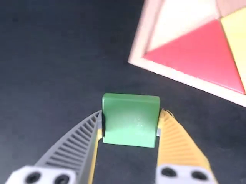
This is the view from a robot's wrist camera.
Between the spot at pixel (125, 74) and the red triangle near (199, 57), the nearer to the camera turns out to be the red triangle near (199, 57).
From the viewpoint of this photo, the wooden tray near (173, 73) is 0.162 m away.
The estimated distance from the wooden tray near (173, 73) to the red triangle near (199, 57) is 0.026 m.
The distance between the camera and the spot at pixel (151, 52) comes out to 0.163 m.
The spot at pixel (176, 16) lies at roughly 0.150 m from the camera.
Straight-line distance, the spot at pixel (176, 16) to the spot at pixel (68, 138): 0.130 m.
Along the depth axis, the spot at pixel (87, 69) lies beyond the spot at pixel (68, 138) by 0.099 m.
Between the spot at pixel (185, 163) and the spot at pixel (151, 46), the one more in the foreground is the spot at pixel (185, 163).
